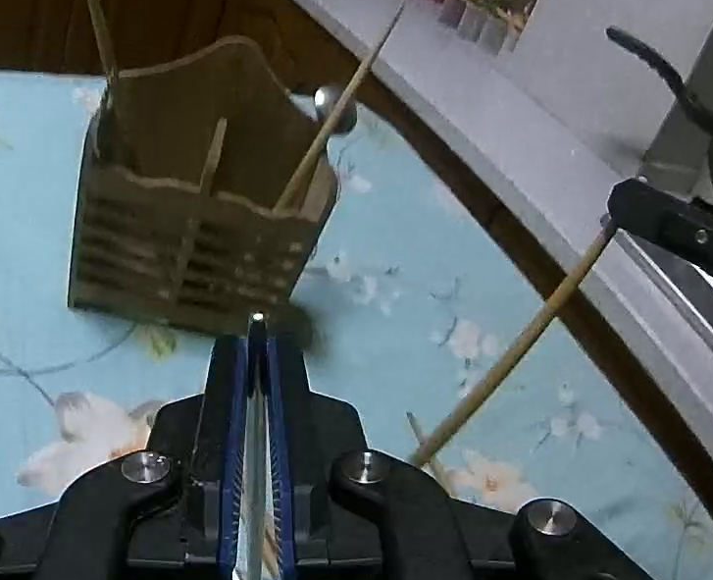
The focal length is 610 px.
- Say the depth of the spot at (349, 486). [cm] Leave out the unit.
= 8.2
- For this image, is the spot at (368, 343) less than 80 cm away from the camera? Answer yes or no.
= yes
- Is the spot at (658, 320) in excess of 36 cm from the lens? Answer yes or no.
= yes
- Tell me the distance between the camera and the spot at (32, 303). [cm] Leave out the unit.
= 35.9
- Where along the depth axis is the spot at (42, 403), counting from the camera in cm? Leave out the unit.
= 31.4
